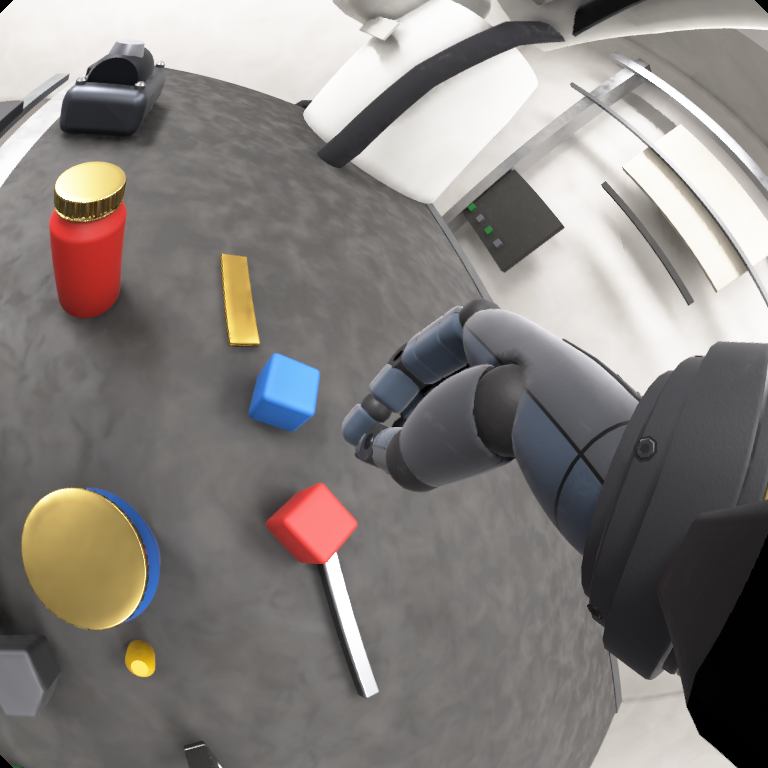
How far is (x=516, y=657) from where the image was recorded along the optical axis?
33.2cm

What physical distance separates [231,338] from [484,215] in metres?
2.316

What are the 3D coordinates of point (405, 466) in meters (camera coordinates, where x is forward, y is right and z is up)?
(0.096, 0.007, -0.025)

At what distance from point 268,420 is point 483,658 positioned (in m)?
0.407

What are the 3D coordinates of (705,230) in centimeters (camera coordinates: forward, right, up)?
(98.5, 177.7, 84.9)

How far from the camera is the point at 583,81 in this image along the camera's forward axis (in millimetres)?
1414

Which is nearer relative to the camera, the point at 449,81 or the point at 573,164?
the point at 449,81

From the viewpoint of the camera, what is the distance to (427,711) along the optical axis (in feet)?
0.734

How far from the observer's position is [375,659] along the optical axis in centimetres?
23.5

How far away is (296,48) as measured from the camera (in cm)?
144.4

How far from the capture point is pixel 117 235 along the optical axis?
0.171m

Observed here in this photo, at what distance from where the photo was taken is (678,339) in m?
1.367

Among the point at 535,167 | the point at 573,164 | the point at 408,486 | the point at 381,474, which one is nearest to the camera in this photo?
the point at 408,486

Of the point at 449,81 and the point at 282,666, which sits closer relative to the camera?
the point at 282,666

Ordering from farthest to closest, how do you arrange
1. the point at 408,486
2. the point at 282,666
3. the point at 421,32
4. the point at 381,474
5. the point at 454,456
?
the point at 421,32 → the point at 381,474 → the point at 282,666 → the point at 408,486 → the point at 454,456

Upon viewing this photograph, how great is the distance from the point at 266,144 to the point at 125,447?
0.661 m

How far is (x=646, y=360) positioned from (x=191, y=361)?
87.57 inches

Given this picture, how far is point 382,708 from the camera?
20.5 centimetres

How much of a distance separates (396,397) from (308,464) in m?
0.193

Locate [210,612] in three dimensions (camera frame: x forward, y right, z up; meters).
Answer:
(0.180, -0.135, -0.177)

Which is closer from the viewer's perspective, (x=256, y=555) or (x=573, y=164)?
(x=256, y=555)

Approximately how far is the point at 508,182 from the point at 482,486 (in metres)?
2.284

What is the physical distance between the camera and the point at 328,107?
66.9cm
